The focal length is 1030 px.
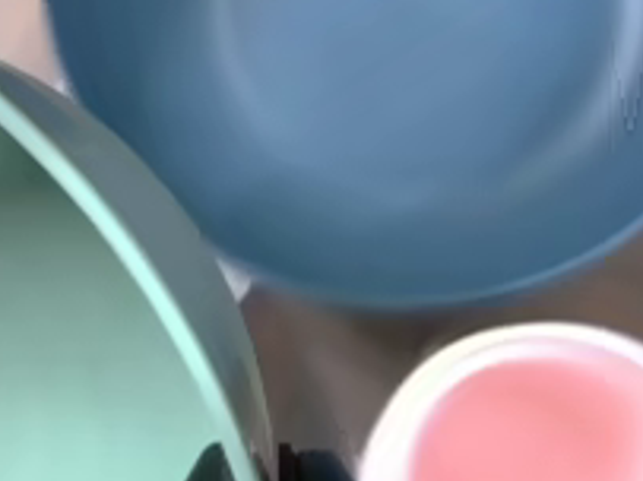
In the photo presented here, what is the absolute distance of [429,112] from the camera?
31.3 cm

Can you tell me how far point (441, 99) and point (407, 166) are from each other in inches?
0.92

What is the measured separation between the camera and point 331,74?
0.317 meters

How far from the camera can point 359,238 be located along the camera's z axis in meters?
0.295

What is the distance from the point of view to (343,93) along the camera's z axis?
316mm

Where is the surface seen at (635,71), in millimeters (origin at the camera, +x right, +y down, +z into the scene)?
(89, -49, 292)

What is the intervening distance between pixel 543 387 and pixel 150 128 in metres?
0.139

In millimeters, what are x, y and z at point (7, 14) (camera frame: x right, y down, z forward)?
(-114, -82, 362)

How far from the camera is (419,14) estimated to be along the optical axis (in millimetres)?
317

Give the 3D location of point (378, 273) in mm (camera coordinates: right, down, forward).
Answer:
(15, 8, 278)

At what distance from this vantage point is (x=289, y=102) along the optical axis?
1.038ft

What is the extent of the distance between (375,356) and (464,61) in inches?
3.87

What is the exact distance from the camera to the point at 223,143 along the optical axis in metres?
0.308

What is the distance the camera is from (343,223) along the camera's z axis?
0.301 m

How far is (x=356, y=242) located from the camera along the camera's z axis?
295mm
